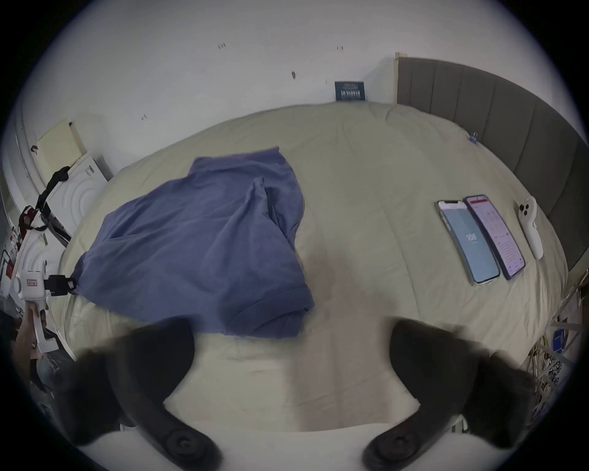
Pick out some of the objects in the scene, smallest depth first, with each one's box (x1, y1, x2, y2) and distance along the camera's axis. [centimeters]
- blue folded garment: [72, 148, 314, 338], 19.8 cm
- dark blue box: [335, 82, 365, 101], 72.9 cm

